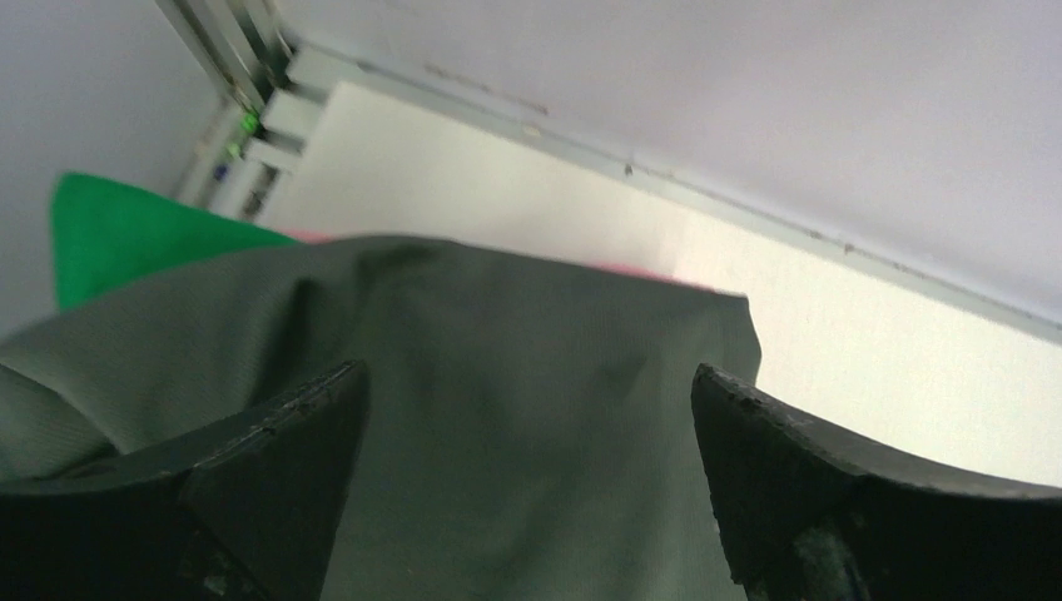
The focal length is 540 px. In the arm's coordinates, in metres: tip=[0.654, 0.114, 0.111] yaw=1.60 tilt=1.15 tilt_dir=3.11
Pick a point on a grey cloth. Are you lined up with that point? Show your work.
Grey cloth: at (529, 487)
Spot straight below the gripper: (515, 385)
Offset right in the picture ~ 0.005 m
Offset up in the picture ~ -0.031 m
Picture right, in the arm's axes = (cos(yaw), sin(yaw)) = (cos(1.60), sin(1.60)) = (-0.029, 1.000)
Picture up, in the arm's axes = (-sin(yaw), cos(yaw)) = (-1.000, -0.029)
Move = offset right * picture right + offset up * picture up = 0.005 * (-0.029, 1.000) + (-0.031) * (-1.000, -0.029) = (0.031, 0.006) m
New position = tip + move = (0.654, 0.114) + (0.031, 0.006) = (0.685, 0.120) m
Distance to move = sqrt(0.031**2 + 0.006**2) = 0.032 m
Lined up (within 0.02 m)? 0.032 >= 0.02, so no
